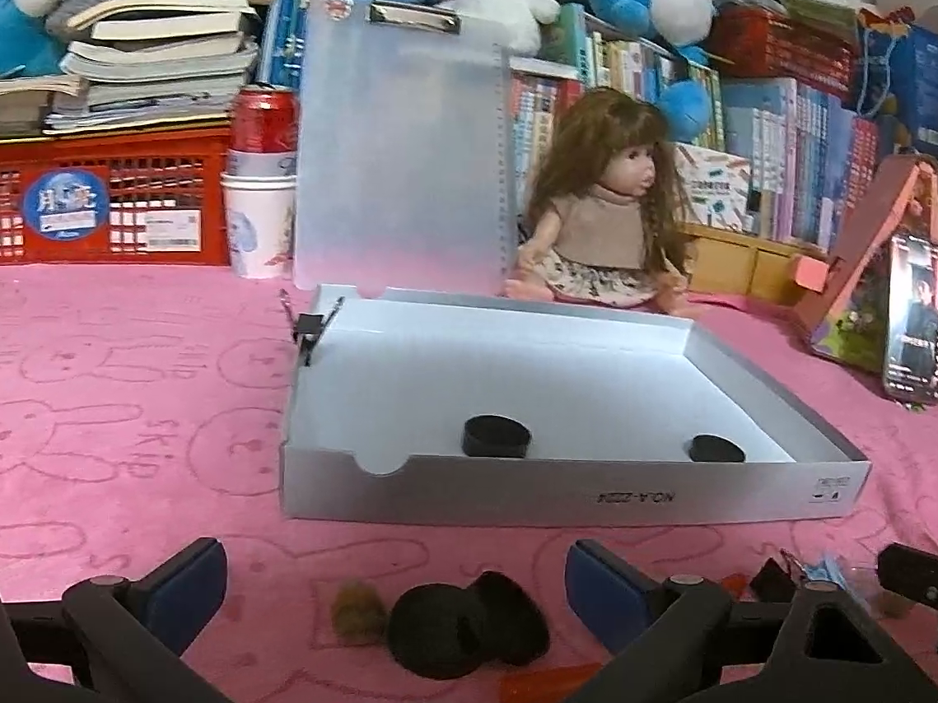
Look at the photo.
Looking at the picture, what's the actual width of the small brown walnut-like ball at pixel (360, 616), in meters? 0.018 m
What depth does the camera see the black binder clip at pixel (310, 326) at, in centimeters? 34.5 cm
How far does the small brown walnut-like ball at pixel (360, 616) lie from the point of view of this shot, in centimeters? 18.4 cm
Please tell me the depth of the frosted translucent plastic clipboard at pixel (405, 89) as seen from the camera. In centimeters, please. 57.0 cm
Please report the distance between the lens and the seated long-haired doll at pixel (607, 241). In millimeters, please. 590 mm
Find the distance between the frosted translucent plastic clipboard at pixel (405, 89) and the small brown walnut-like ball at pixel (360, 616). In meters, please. 0.543 m
